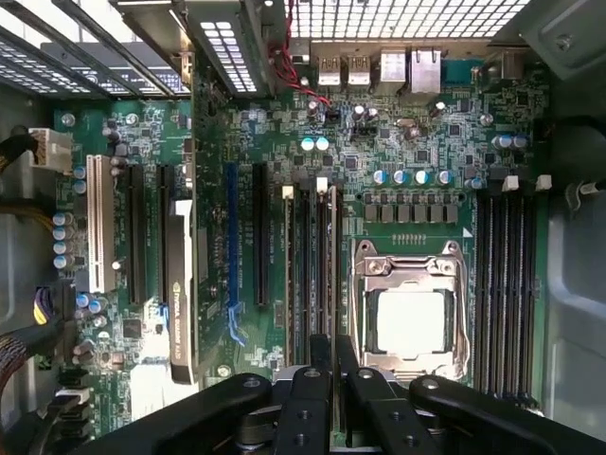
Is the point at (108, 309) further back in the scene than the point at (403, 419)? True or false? true
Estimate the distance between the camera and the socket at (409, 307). 23.7cm
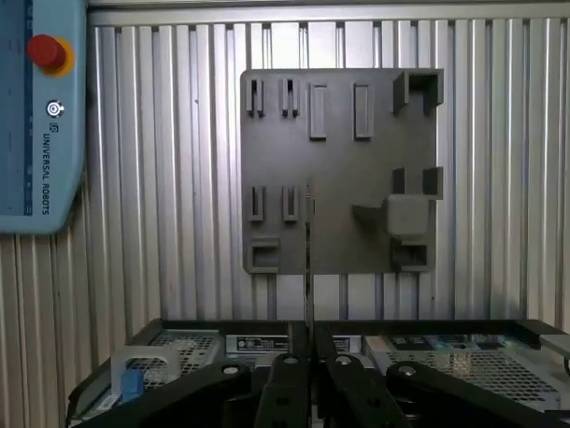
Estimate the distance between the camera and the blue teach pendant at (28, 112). 35.9cm
